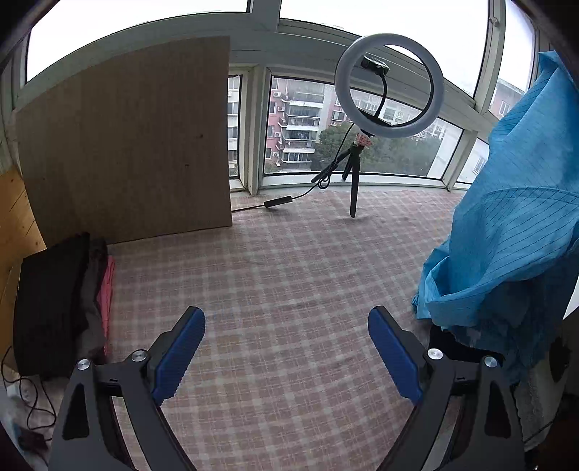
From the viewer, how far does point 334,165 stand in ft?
1.723

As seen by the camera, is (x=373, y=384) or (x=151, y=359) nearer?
(x=151, y=359)

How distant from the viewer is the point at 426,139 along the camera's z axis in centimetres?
67.6

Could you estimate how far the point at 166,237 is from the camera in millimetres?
452

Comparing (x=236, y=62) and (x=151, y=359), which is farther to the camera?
(x=236, y=62)

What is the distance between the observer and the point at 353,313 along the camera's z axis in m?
0.383

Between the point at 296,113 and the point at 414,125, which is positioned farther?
the point at 296,113

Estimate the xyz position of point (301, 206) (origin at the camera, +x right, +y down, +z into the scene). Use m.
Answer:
(0.038, -0.097, 0.583)

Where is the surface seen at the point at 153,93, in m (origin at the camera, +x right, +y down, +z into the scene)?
(-0.246, -0.275, 0.283)

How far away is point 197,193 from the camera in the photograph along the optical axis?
43.6 centimetres

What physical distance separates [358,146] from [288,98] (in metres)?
0.221

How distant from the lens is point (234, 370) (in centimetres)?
29.1

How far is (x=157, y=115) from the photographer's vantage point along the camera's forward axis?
0.312 m

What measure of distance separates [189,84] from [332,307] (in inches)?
19.35

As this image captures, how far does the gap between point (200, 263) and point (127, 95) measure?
375 millimetres

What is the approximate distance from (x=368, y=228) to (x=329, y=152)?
270 mm

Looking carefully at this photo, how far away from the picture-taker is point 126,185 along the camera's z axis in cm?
36.8

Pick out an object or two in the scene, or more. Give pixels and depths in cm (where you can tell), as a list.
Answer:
- blue pinstriped work garment (514,217)
- tall brown cardboard sheet (127,145): 32.1 cm
